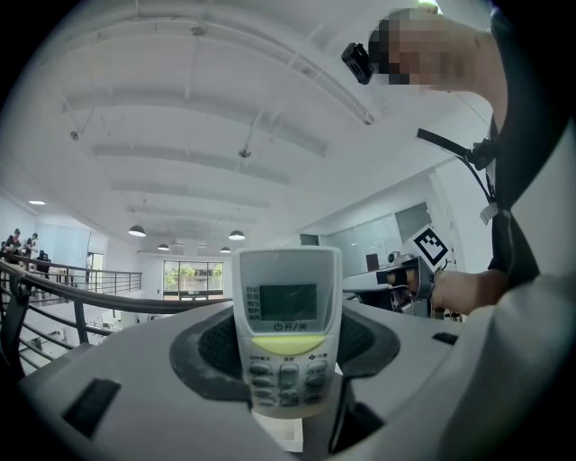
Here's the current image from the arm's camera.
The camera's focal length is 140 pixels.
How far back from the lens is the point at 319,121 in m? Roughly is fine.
2.3 m
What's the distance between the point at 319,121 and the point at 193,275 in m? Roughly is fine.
8.9 m
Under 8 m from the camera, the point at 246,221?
yep
